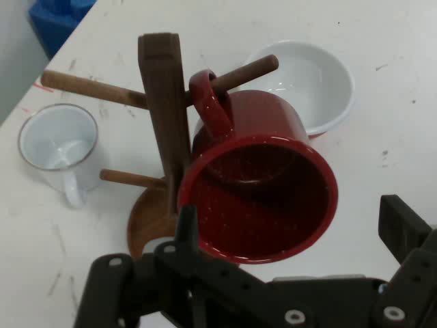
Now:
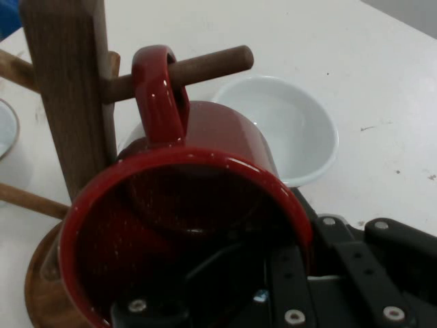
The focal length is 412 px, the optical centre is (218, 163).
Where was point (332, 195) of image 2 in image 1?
[357, 132]
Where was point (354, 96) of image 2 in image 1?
[365, 39]
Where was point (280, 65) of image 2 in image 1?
[293, 24]
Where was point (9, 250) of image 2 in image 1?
[109, 220]
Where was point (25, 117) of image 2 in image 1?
[92, 115]
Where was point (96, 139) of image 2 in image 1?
[183, 131]
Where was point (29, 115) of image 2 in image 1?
[95, 112]
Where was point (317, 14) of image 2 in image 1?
out of view
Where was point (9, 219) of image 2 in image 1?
[102, 197]
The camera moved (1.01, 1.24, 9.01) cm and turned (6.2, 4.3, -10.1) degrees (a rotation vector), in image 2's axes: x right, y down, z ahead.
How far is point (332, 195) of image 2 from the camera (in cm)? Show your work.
In image 1: (357, 132)
Lens distortion: small
Corrected for the turn = (357, 132) rotated by (-6.2, -4.3, 10.1) degrees = (323, 198)
Shift in x = 323 - 332 = -9 px, too small to triangulate
Estimated depth ~ 49.3 cm
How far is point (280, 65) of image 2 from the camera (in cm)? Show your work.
In image 1: (293, 24)
Lens distortion: small
Corrected for the turn = (293, 24) rotated by (-6.2, -4.3, 10.1) degrees = (278, 85)
Shift in y = 85 - 65 = 20 px
Pixels from centre = 85 - 163 = -78 px
Depth = (focal length * move down - pixels from centre * move ahead) / shift = (412 * 1.24 - (-78) * 9.01) / 20 = (510.88 - (-702.78)) / 20 = 1213.66 / 20 = 60.7 cm
